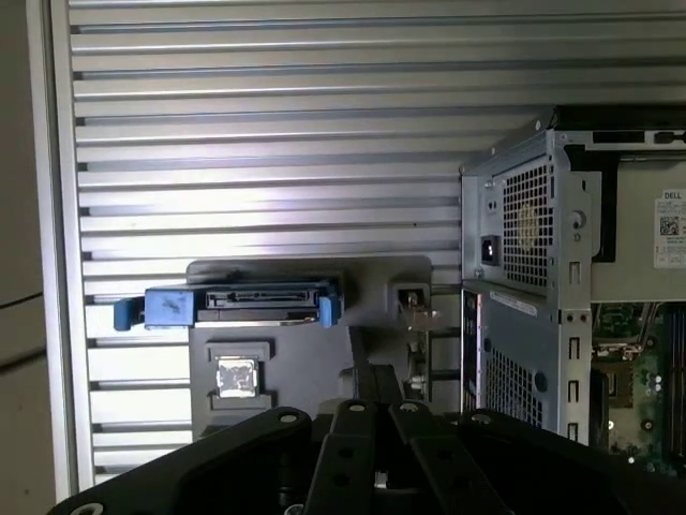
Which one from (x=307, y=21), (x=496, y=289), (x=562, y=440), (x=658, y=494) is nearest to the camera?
(x=658, y=494)

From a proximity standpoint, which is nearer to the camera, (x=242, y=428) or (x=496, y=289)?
(x=242, y=428)

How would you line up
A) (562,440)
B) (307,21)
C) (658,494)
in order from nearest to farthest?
1. (658,494)
2. (562,440)
3. (307,21)

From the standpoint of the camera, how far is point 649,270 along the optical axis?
22.6 centimetres

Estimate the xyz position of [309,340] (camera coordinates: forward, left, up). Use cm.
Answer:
(37.4, 3.1, -6.9)

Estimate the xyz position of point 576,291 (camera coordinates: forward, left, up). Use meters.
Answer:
(0.210, -0.116, -0.014)

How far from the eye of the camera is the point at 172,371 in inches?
15.11

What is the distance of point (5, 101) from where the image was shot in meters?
1.153

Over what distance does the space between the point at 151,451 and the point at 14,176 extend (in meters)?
1.148

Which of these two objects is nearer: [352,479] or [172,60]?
[352,479]

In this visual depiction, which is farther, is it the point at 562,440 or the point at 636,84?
the point at 636,84

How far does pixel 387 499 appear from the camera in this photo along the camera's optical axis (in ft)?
0.281

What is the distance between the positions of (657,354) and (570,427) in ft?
0.753

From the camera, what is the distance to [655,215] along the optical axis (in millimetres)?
225

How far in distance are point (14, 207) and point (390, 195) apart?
4.092 feet

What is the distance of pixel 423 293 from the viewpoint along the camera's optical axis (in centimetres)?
33.9

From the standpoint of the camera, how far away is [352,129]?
374 millimetres

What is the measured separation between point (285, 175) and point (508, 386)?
0.807ft

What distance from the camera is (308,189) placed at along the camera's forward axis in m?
0.377

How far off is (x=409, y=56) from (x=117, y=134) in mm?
268

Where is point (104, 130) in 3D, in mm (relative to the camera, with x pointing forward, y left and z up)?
(373, 213, 117)

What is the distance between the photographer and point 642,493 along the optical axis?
82 millimetres

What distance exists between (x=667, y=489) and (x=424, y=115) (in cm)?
33.9
